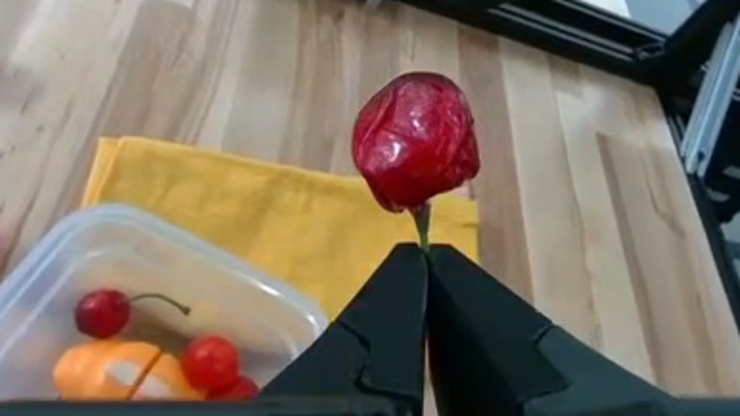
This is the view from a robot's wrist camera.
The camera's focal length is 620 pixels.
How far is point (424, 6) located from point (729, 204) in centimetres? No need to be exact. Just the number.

49

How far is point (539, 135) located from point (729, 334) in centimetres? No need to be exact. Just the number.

21

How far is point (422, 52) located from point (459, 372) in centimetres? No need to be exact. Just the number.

47

